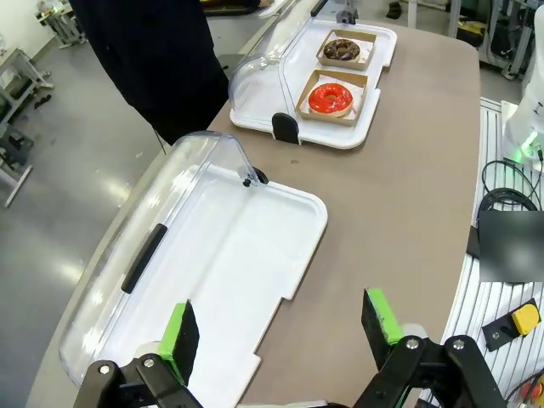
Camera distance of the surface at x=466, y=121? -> 1.8 ft
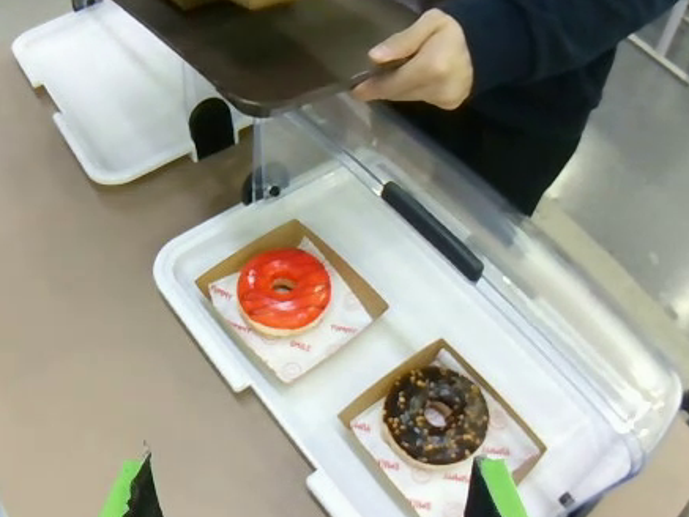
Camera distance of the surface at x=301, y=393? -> 1.6 ft
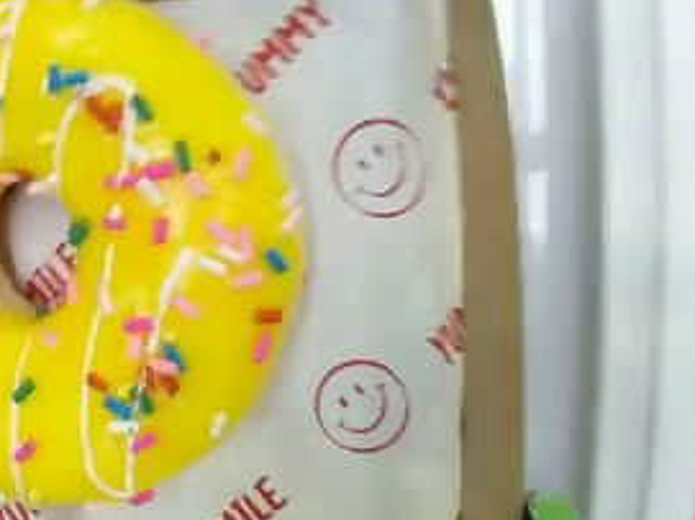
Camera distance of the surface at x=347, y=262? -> 0.5 ft
